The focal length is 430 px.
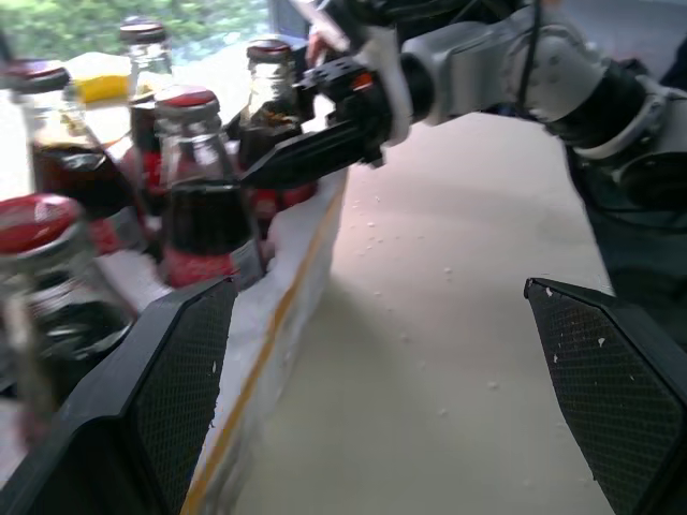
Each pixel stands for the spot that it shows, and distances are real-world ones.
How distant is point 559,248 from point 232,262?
12.55 inches

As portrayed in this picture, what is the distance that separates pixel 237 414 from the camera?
0.151 meters

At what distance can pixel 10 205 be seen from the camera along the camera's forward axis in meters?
0.120

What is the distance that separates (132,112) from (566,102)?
0.275m

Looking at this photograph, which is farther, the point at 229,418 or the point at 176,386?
the point at 229,418

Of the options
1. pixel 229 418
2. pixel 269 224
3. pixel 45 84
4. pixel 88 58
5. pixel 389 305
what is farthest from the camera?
pixel 88 58

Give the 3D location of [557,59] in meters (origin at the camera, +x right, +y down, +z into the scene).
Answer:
(0.132, -0.123, 0.257)

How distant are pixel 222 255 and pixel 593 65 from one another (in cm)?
25.4

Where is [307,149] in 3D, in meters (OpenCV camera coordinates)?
(-0.019, -0.060, 0.230)

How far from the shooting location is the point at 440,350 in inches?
11.74

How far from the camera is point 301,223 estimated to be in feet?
0.782

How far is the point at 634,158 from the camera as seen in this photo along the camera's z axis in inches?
11.49

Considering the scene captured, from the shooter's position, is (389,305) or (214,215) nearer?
(214,215)

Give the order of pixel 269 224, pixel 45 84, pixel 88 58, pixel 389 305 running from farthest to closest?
pixel 88 58 > pixel 389 305 > pixel 269 224 > pixel 45 84

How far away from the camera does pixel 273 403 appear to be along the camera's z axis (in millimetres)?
256

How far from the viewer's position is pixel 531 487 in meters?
0.232

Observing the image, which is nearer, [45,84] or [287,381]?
[45,84]

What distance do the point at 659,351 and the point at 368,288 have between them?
10.90 inches

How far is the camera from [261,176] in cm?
22.4

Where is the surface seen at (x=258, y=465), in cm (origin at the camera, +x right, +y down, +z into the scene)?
(-4.7, 11.4, 23.2)

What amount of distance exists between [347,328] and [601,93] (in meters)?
0.231

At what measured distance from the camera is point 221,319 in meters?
0.093

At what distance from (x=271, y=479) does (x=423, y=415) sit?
0.097 m
